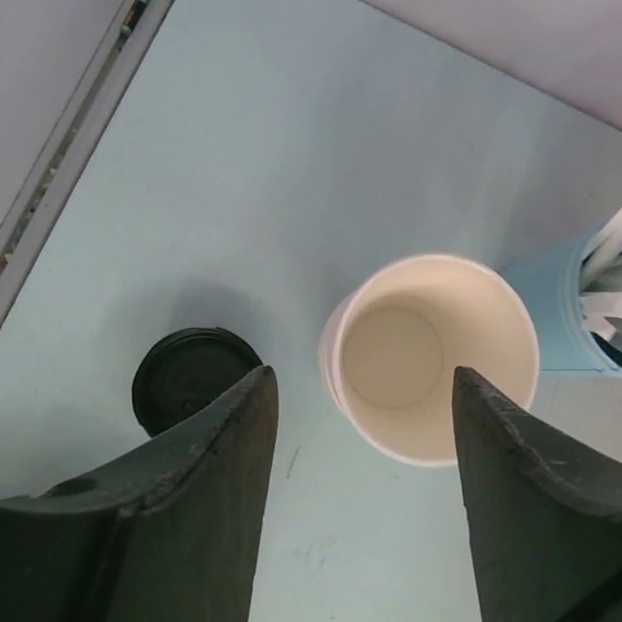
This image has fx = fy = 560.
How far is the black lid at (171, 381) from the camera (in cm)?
37.8
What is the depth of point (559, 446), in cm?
9.0
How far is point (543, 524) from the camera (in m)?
0.069
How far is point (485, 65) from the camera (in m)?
0.505
